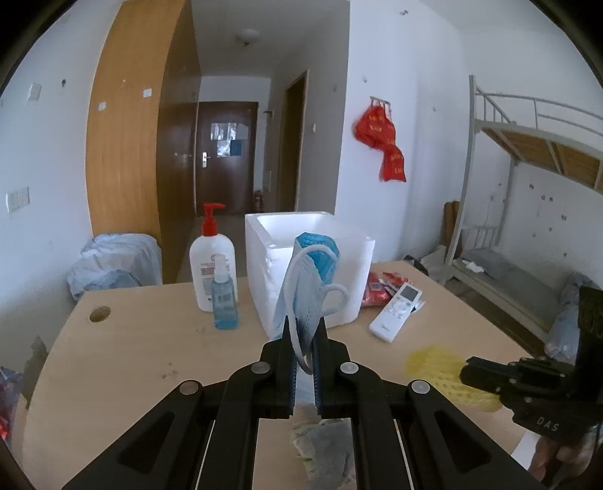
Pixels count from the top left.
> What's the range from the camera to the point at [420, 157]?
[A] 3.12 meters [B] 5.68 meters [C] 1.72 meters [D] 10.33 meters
[C]
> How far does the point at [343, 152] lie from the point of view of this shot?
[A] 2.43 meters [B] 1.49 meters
[B]
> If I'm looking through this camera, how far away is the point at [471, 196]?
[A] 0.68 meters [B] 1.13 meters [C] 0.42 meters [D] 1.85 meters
[D]
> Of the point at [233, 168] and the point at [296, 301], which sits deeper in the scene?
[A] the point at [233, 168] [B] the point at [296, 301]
[A]
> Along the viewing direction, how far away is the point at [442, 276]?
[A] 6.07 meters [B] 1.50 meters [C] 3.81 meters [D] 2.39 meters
[B]
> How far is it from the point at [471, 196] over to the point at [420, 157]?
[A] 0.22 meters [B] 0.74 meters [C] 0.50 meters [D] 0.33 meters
[B]
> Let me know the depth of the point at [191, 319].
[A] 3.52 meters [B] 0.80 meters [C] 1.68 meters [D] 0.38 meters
[D]
